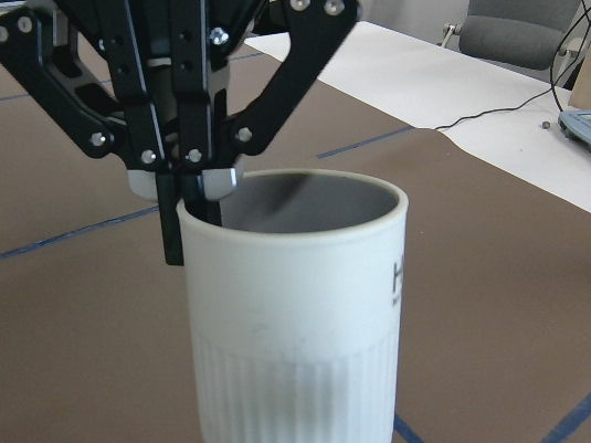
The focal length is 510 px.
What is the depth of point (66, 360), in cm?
40.4
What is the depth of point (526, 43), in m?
2.12
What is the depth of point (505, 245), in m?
0.55
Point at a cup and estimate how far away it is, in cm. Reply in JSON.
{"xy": [294, 341], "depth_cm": 16.3}
